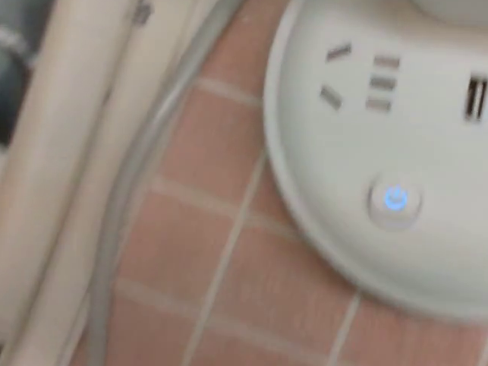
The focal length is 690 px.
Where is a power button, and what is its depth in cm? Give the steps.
Location: (394, 194)
Edges: (369, 200), (420, 208)
Apparent span = √((420 - 369)² + (208 - 200)²) = 52 px
Real span ≈ 1.5 cm
Distance = focal length × real span / apparent span = 690 × 1.5 / 52 = 19.9 cm
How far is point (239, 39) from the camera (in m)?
0.24
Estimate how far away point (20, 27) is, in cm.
20.7
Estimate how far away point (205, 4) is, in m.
0.23
